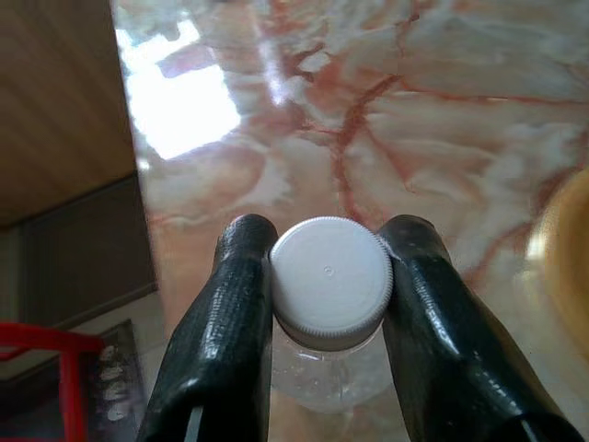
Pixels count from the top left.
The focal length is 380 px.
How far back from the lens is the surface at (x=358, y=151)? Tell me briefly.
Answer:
Depth: 10.6in.
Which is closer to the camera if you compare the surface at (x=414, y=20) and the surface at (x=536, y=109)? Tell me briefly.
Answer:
Closer: the surface at (x=536, y=109)
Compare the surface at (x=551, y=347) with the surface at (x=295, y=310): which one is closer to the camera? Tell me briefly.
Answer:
The closer one is the surface at (x=295, y=310).
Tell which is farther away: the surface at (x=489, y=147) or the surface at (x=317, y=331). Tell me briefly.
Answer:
The surface at (x=489, y=147) is further away.
